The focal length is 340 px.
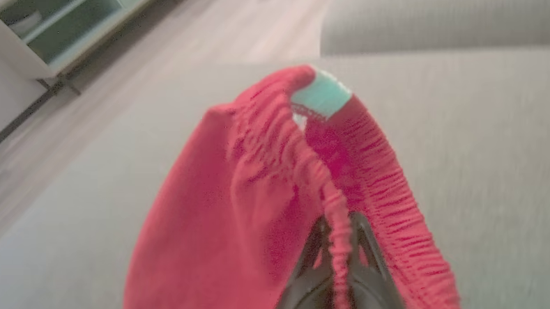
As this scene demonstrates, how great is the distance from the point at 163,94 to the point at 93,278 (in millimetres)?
317

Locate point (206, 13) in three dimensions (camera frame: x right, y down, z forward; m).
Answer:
(-0.368, -0.779, 2.106)

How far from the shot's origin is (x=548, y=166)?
186mm

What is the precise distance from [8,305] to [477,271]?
1.482ft

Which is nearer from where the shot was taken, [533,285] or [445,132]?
[533,285]

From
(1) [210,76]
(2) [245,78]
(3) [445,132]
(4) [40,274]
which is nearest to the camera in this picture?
(3) [445,132]

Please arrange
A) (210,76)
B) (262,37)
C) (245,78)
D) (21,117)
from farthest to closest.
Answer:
(21,117), (262,37), (210,76), (245,78)

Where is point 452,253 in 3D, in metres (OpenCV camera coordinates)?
(0.101, 0.056, 0.177)

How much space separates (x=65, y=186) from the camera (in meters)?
0.503

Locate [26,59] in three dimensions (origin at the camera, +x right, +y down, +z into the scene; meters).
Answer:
(-1.225, -0.464, 1.966)

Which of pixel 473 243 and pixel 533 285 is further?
pixel 473 243

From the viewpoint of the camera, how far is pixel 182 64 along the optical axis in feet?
5.691

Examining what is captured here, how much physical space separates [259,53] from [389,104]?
121.7cm

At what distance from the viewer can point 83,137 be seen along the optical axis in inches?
65.72

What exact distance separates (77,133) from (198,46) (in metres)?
0.680

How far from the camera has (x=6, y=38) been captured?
187.8 centimetres

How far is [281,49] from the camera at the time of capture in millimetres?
1391

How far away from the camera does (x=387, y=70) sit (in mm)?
348

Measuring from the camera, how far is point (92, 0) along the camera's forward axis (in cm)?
221.3

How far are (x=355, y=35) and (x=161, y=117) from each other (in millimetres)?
307

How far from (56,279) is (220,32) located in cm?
161.6

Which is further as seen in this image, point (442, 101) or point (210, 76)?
point (210, 76)

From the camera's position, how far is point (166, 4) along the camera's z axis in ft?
8.581
